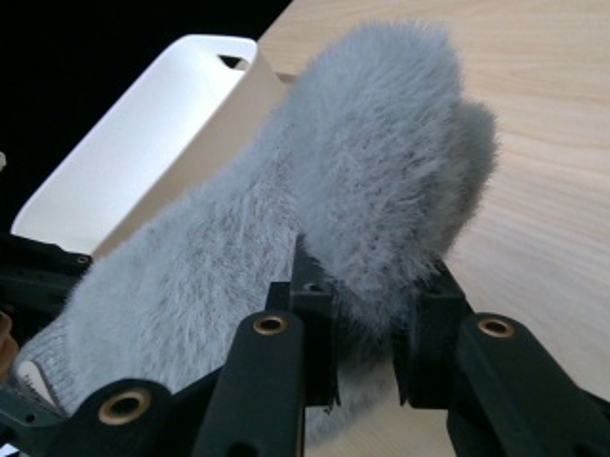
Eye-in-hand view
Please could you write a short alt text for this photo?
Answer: A robot gripper grasps a fluffy grey item near a white bin.
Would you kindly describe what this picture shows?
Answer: Black gripper jaws are holding a fuzzy grey fabric item above a light wood-grain surface, with a white container behind it.
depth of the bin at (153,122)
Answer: I'd estimate 48.4 cm.
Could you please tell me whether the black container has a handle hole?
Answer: The container is white, and it does.
